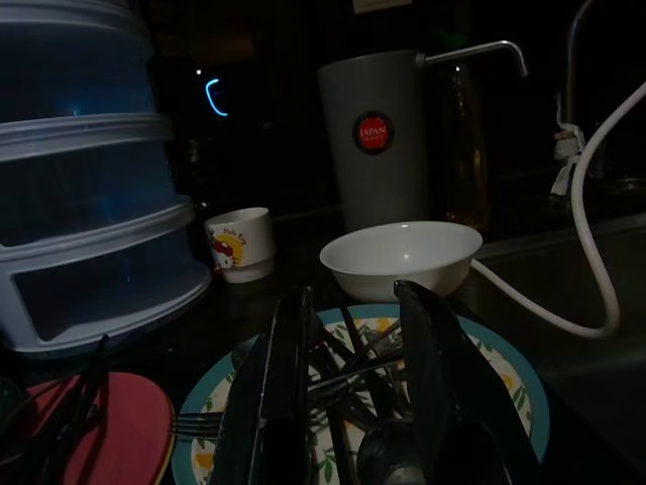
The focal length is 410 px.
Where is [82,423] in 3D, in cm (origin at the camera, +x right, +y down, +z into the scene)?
(-15.7, 12.3, 26.2)

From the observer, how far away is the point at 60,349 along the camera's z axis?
39.2cm

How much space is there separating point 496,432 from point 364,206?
0.446 meters

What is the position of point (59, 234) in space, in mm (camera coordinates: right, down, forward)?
(-284, 2, 435)

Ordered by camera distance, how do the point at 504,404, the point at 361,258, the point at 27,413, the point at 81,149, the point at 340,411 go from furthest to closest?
1. the point at 361,258
2. the point at 81,149
3. the point at 27,413
4. the point at 340,411
5. the point at 504,404

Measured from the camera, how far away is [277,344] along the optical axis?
81mm

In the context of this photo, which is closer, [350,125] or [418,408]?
[418,408]

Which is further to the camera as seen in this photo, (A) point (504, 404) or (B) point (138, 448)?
(B) point (138, 448)

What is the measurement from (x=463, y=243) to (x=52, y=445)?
362mm

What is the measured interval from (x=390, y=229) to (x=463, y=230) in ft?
0.285

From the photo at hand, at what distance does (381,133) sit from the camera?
0.469 m

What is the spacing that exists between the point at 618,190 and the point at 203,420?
657 millimetres

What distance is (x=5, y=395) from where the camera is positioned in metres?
0.286

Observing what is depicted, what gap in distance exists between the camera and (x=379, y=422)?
20.2 cm

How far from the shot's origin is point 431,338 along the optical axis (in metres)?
0.081

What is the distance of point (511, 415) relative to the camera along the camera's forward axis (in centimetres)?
6.7

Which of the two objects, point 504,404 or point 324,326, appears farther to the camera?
point 324,326

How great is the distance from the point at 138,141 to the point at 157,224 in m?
0.086

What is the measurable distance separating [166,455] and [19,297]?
0.881 ft

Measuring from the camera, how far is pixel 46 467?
22.8cm

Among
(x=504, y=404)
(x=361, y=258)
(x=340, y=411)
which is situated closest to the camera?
(x=504, y=404)

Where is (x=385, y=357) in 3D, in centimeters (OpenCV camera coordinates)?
(3.9, 7.9, 26.2)

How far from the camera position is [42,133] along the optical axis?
357mm
